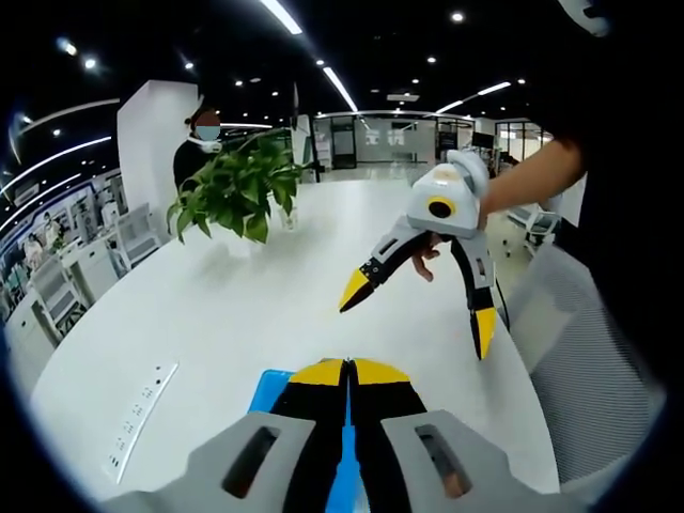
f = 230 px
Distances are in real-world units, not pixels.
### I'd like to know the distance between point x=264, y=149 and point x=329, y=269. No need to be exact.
38 cm

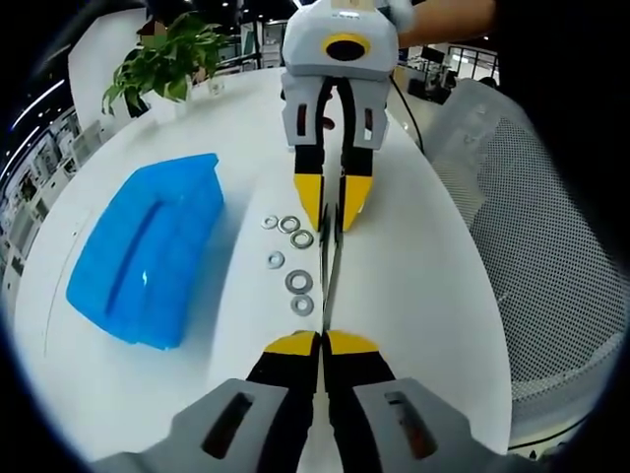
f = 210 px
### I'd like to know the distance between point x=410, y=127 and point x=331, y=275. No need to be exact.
300 cm

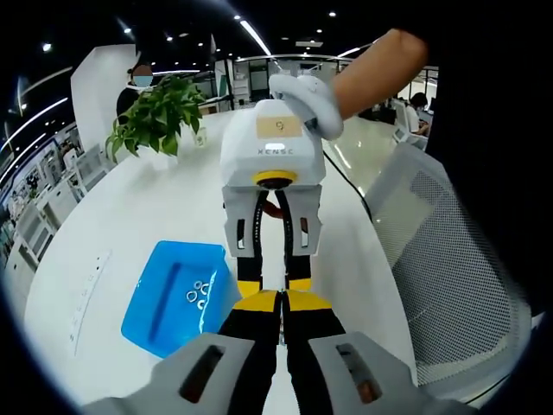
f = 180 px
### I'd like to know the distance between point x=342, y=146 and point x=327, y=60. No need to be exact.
418 cm

